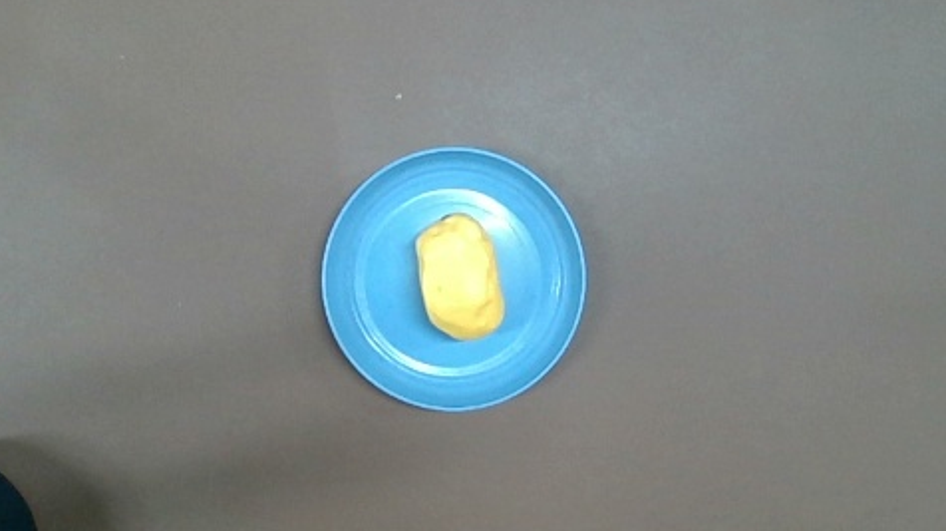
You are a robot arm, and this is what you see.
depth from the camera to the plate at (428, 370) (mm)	593
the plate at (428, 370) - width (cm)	19.7
